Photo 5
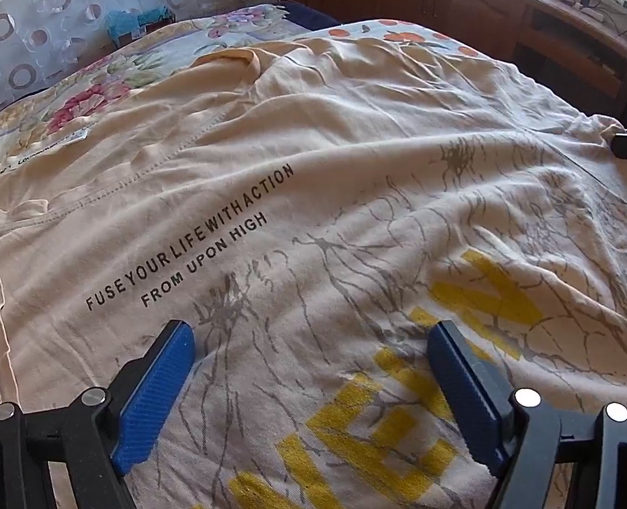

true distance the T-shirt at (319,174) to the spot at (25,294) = 6 inches
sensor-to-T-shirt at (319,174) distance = 6 inches
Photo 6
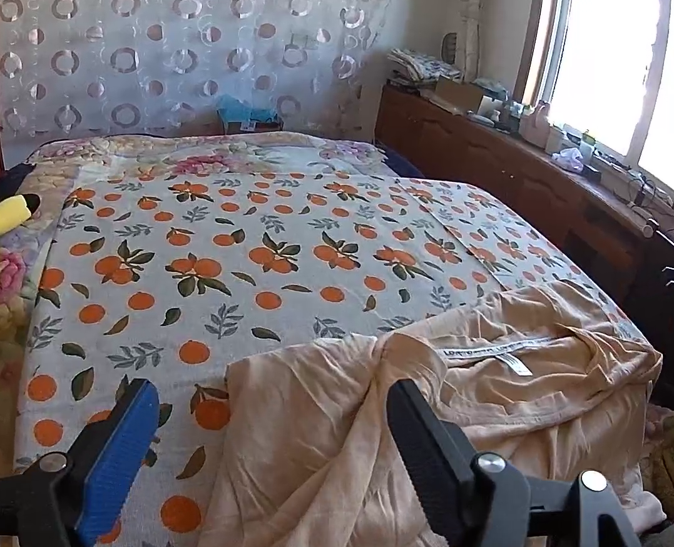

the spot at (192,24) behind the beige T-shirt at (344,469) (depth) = 55 inches
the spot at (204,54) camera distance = 67 inches
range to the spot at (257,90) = 76 inches
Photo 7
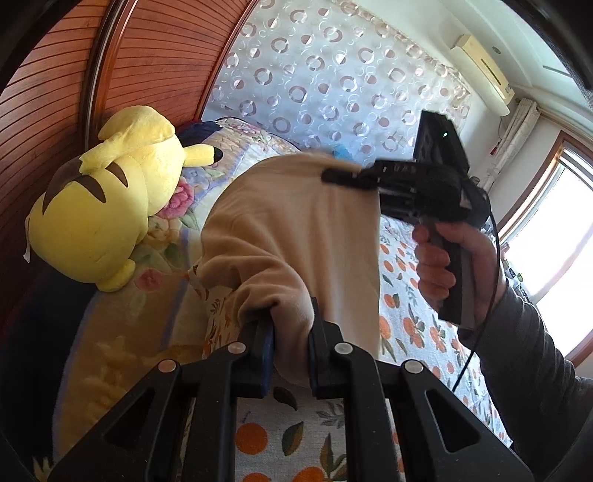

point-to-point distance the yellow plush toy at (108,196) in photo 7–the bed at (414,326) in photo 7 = 18 inches
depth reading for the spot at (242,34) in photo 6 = 67 inches
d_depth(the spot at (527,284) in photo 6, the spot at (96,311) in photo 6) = 7 inches
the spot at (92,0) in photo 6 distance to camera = 49 inches
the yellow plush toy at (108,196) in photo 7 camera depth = 10 inches
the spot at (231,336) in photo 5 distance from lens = 5 inches
